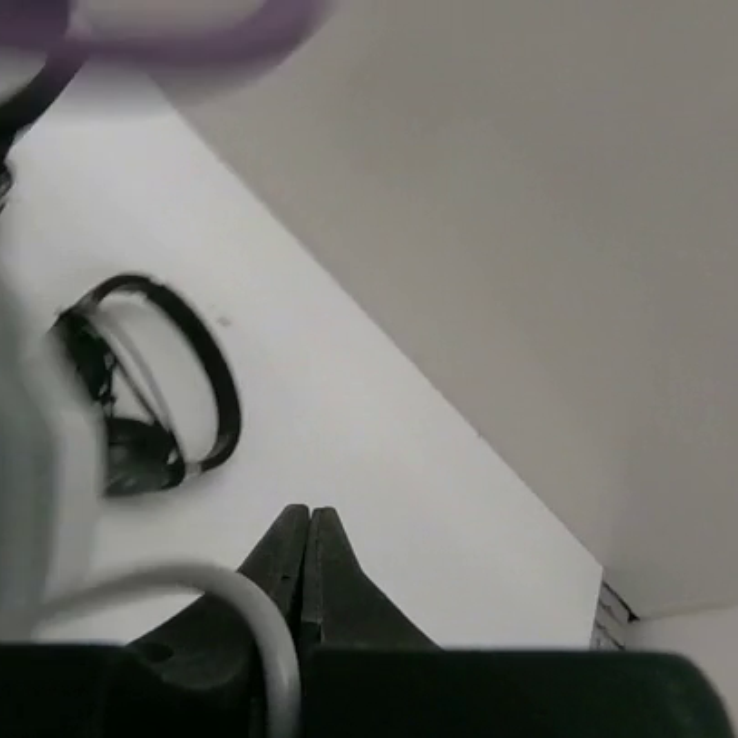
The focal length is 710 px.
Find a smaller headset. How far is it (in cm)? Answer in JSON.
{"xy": [145, 454], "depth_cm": 45.1}
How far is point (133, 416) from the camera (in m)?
0.461
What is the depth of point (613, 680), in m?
0.032
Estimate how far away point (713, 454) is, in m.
0.668
